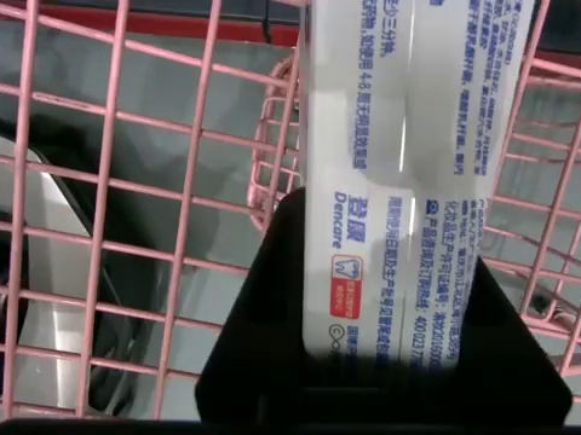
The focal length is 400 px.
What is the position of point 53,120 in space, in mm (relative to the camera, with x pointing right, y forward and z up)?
(-437, 783, 181)

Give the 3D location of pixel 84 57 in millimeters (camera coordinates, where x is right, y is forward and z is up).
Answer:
(-364, 744, 284)

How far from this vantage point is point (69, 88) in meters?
0.77

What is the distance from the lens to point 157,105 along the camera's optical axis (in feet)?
2.44

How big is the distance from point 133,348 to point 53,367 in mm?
140

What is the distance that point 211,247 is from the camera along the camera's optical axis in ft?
2.62

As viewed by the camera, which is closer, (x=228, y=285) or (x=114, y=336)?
(x=114, y=336)

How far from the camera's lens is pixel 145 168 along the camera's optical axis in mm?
780

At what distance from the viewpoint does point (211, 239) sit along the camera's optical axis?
794mm

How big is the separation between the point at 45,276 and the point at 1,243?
94 millimetres

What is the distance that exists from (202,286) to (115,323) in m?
0.20

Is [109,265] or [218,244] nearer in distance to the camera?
[109,265]

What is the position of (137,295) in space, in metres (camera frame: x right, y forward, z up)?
(-0.268, 0.728, -0.138)

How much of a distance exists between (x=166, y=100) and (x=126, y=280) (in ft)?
1.05

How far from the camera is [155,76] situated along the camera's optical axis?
0.73 m

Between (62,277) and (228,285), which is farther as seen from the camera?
(228,285)

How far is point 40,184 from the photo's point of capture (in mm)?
564

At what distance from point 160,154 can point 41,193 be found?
23.6cm

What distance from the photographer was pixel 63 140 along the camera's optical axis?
0.79 meters

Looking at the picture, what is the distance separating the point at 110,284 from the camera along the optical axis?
0.63 m

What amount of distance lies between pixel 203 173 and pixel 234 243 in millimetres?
145
